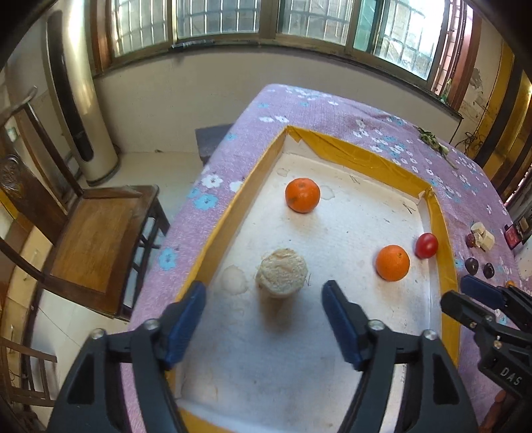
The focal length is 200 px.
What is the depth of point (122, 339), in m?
0.060
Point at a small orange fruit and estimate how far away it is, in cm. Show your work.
Pixel: (302, 193)
Opposite edges: (285, 195), (320, 195)
Apparent size = 320 - 285 = 35 px
Physical size ≈ 3.5 cm
Depth = focal length · physical size / apparent size = 200 · 3.5 / 35 = 20.0 cm
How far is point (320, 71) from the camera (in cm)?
85.9
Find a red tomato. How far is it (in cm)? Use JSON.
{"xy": [427, 242], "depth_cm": 17.4}
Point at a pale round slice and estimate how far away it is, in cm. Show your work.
Pixel: (281, 274)
Opposite edges: (264, 258), (301, 288)
Apparent size = √((301 - 264)² + (288 - 258)²) = 48 px
Physical size ≈ 3.3 cm
Depth = focal length · physical size / apparent size = 200 · 3.3 / 48 = 13.8 cm
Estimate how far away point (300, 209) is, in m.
0.194
